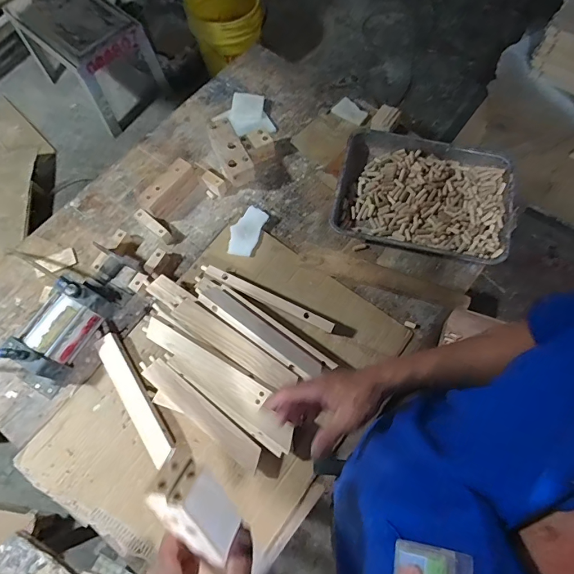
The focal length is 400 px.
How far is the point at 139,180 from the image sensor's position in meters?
1.04

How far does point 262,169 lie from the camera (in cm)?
99.9

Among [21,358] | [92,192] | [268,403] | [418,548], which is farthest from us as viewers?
[92,192]

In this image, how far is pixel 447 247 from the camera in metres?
0.86

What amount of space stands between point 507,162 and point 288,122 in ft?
1.82

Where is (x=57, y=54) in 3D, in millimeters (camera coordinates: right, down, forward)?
(-1040, -1053, 1944)

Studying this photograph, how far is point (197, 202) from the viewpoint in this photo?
3.363ft

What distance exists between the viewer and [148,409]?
0.78m

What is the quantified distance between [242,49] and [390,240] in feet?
4.75

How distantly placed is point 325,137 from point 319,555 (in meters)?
1.31

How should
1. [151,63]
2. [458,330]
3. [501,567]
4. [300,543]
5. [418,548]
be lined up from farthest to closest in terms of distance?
[151,63] > [458,330] > [300,543] > [418,548] > [501,567]

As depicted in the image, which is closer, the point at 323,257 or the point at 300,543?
the point at 323,257

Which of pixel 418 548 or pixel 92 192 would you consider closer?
pixel 418 548

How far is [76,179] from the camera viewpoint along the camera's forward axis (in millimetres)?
2021

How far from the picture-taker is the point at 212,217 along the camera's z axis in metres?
0.98

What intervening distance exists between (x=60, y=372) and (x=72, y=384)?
0.137 ft

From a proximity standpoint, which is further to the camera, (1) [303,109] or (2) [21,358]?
(1) [303,109]

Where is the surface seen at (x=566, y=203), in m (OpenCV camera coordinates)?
(1.079, -0.318, 1.530)

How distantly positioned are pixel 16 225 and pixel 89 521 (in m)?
1.45

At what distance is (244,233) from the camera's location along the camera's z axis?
0.92 meters

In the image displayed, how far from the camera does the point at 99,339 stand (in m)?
0.84

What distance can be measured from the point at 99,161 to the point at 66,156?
0.516 feet

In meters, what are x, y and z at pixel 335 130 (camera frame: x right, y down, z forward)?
(0.126, -0.401, 1.056)
